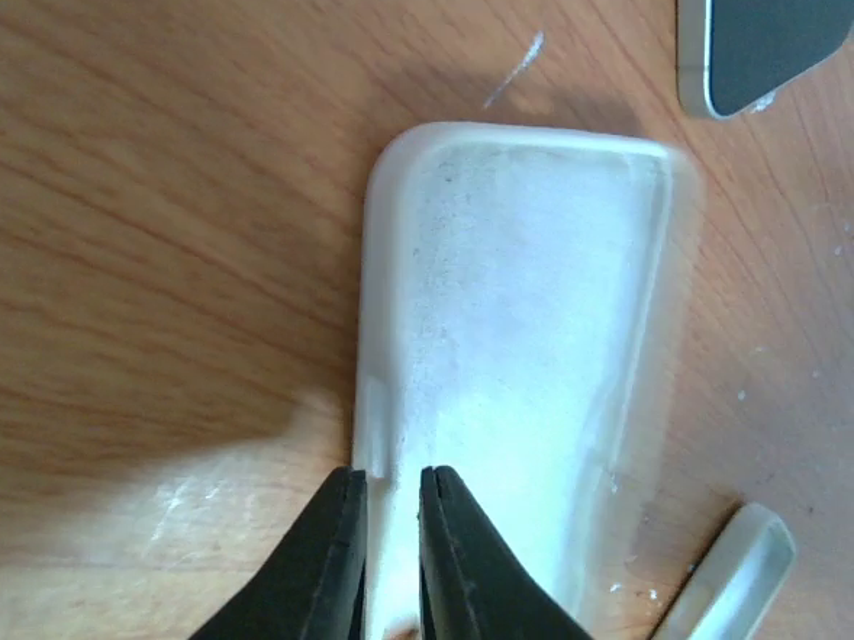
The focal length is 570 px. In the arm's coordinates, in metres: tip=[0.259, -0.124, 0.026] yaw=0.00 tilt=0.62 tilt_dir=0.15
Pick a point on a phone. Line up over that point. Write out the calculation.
Phone: at (764, 9)
Going straight down, the gripper lands at: (337, 447)
Error right in the picture ≈ 0.112 m
Error up in the picture ≈ 0.082 m
Picture right, in the arm's axes = (cos(yaw), sin(yaw)) = (cos(0.00), sin(0.00)) = (1.000, 0.000)
Picture up, in the arm's axes = (-sin(yaw), cos(yaw)) = (0.000, 1.000)
Move = error right * picture right + error up * picture up = 0.112 * (1.000, 0.000) + 0.082 * (0.000, 1.000) = (0.112, 0.082) m
Target = tip + move = (0.259, -0.124) + (0.112, 0.082) = (0.371, -0.042) m
Length of the move = sqrt(0.112^2 + 0.082^2) = 0.139 m
Lined up before the move (within 0.02 m)? 0.139 >= 0.02, so no
